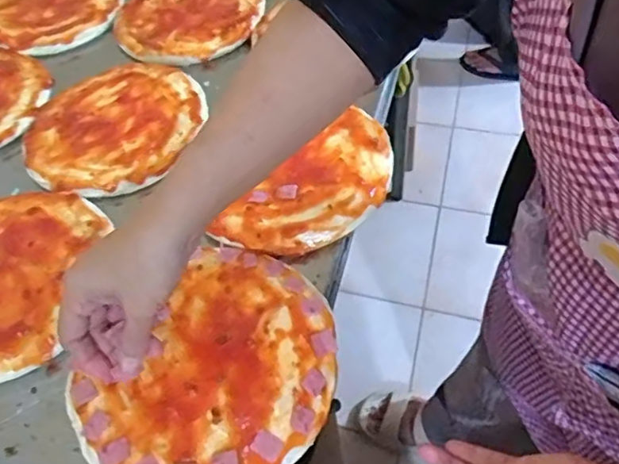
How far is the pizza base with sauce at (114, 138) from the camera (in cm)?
64.7
